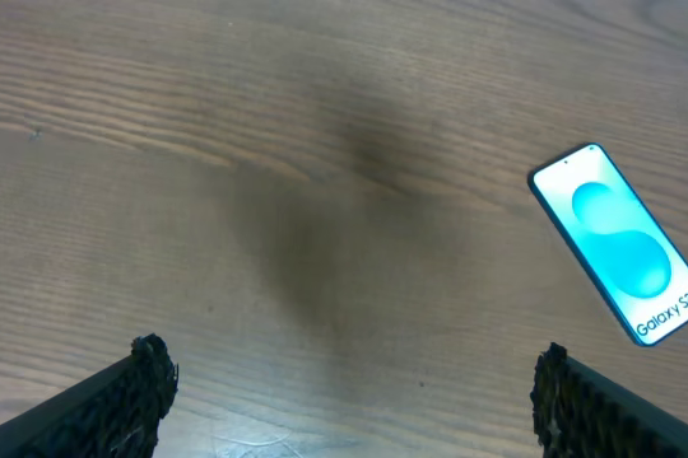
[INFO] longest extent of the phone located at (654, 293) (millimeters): 159
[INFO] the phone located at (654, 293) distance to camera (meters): 0.32
